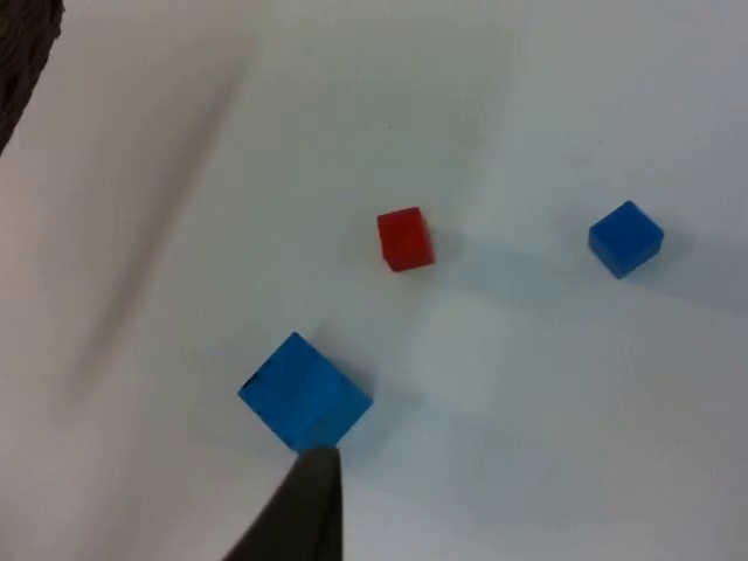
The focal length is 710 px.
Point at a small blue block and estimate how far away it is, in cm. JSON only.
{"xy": [297, 392], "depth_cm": 39.9}
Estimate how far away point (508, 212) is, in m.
0.460
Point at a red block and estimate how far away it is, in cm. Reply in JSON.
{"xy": [403, 230], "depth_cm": 44.2}
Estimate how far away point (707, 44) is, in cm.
46.7
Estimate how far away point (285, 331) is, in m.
0.470
